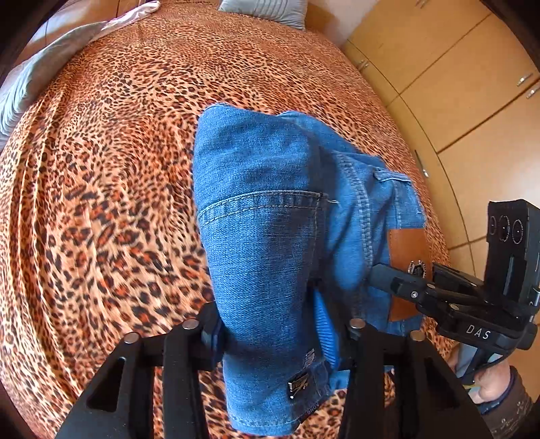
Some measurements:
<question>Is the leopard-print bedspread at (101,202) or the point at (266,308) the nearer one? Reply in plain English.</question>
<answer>Pretty sure it's the point at (266,308).</answer>
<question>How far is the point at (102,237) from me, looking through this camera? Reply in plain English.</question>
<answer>Roughly 17.9 centimeters from the viewpoint.</answer>
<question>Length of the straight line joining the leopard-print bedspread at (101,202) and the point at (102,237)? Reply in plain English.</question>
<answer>Close to 4.5 centimeters.</answer>
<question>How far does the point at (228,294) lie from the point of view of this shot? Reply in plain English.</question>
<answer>It's about 9.2 centimeters away.</answer>
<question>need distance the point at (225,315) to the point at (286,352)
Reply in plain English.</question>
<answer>It's about 3.8 centimeters.</answer>
